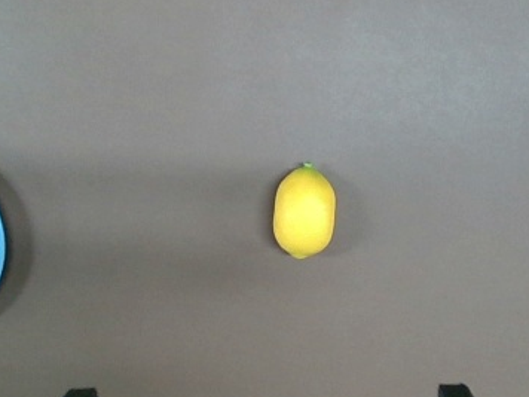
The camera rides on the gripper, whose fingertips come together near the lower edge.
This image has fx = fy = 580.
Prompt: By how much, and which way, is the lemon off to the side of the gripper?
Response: Right: 0.9 cm.

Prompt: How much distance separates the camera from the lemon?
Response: Approximately 53.8 cm.

